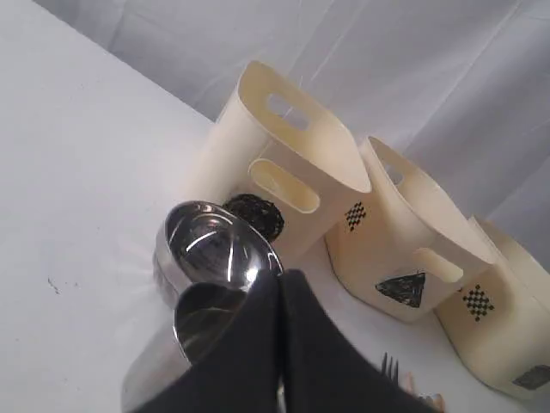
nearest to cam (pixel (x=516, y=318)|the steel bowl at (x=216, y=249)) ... The steel bowl at (x=216, y=249).
